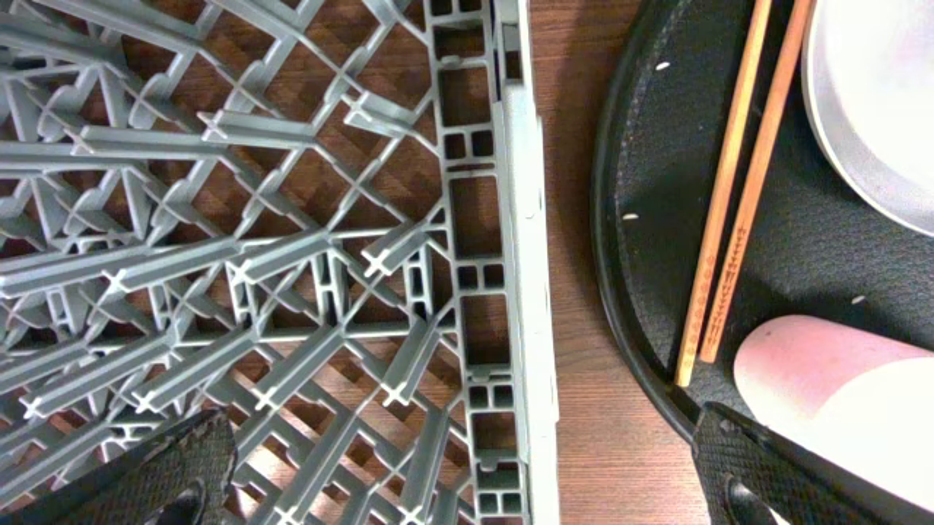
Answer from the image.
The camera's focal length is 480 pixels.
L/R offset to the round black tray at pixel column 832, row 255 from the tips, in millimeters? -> Right 187 mm
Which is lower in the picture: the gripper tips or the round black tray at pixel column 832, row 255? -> The gripper tips
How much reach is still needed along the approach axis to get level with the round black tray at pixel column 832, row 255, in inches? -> 5.8 in
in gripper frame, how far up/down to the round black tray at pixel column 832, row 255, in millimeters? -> Down 30 mm
